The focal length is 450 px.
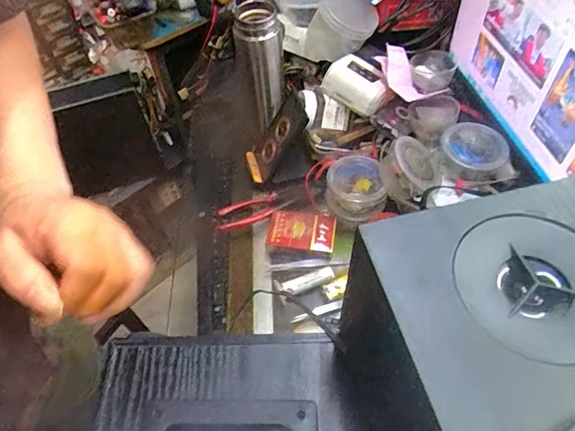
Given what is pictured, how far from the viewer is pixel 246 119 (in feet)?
3.363

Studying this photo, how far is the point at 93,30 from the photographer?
41.61 inches

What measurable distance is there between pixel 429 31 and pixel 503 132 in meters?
0.216

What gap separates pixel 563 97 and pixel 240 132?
2.358 ft

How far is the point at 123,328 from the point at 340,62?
2.907ft

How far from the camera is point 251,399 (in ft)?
0.835

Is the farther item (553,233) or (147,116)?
(147,116)

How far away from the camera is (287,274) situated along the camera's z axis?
23.43 inches

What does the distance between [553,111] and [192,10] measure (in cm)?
78.2

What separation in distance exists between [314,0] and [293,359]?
0.569 m

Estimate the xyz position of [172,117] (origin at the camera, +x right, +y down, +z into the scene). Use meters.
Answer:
(-0.290, -0.247, 1.124)

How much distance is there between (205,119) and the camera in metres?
1.087

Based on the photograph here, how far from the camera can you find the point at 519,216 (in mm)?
185

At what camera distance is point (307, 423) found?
0.248 m

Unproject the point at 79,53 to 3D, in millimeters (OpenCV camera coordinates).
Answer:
(-539, -420, 1147)

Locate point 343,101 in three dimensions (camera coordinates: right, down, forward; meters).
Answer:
(0.077, -0.160, 0.628)

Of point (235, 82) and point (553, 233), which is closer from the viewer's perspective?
point (553, 233)

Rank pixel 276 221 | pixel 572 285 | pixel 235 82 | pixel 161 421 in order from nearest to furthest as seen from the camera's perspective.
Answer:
1. pixel 572 285
2. pixel 161 421
3. pixel 276 221
4. pixel 235 82

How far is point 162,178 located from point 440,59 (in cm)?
84.3

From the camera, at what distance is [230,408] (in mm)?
253

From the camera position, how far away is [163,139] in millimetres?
1178

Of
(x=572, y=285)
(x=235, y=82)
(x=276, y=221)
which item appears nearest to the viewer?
(x=572, y=285)
